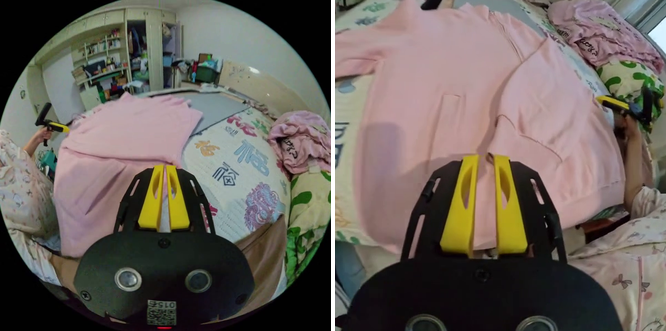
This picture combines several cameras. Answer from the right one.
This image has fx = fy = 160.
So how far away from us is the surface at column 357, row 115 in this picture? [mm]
225 mm

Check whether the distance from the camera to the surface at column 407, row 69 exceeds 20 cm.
yep

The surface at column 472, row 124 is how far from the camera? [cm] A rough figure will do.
31 cm

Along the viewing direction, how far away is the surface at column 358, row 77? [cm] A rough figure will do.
24 cm

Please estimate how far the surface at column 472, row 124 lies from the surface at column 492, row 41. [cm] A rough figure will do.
41 cm

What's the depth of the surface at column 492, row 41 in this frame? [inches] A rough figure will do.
18 in

